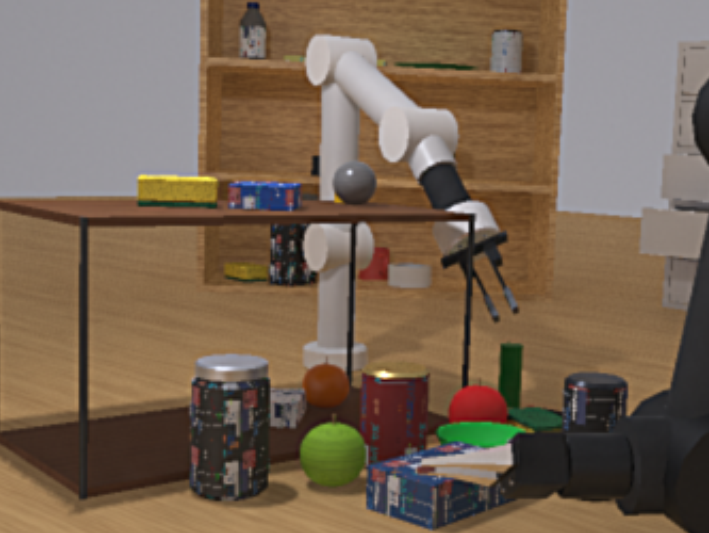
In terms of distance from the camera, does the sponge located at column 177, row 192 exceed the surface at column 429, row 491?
yes

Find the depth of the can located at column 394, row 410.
approx. 1.18 m

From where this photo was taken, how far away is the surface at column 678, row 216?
approx. 2.31 m

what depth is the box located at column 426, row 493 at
approx. 1.02 m

